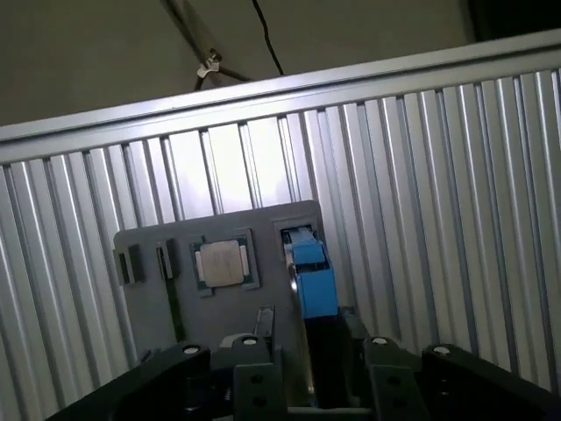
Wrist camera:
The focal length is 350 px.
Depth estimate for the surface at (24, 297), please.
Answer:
Approximately 349 mm.
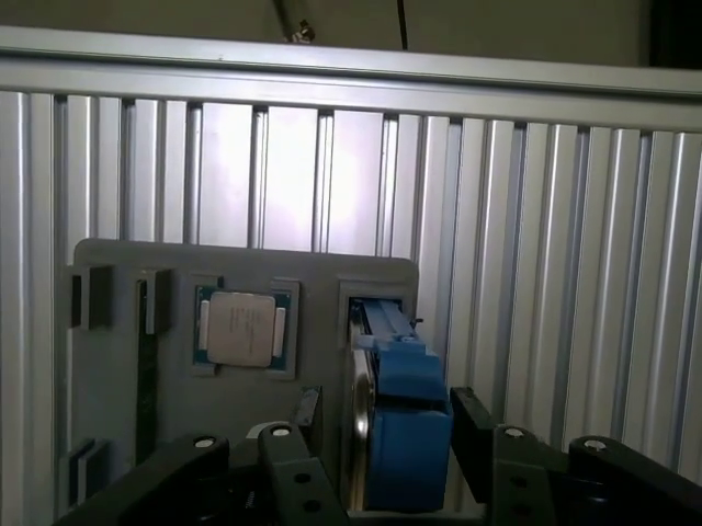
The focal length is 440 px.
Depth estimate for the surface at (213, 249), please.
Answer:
Approximately 254 mm.
